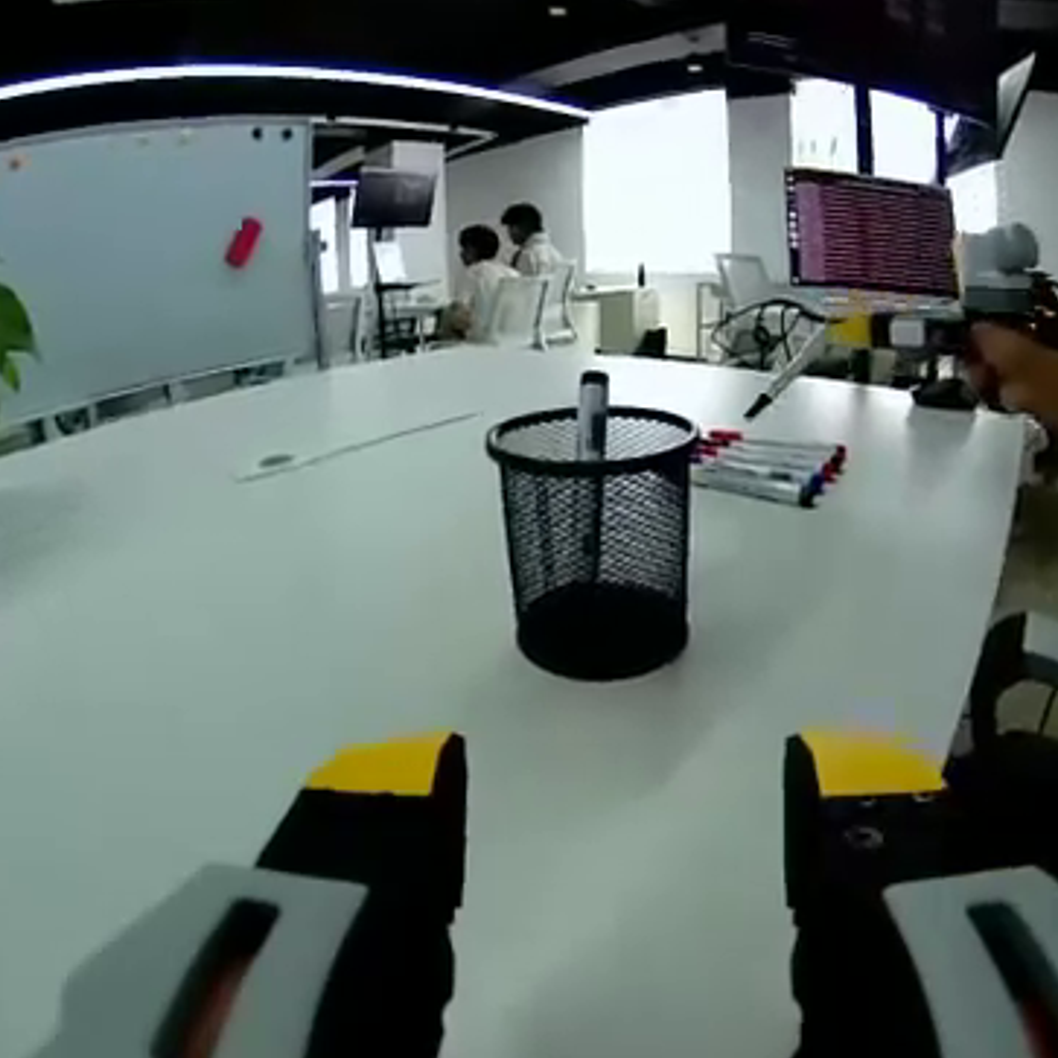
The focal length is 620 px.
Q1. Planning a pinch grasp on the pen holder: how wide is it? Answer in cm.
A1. around 7.5 centimetres

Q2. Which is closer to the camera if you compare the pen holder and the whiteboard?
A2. the pen holder

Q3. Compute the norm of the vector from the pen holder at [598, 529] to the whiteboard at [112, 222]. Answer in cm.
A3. around 135.5 centimetres

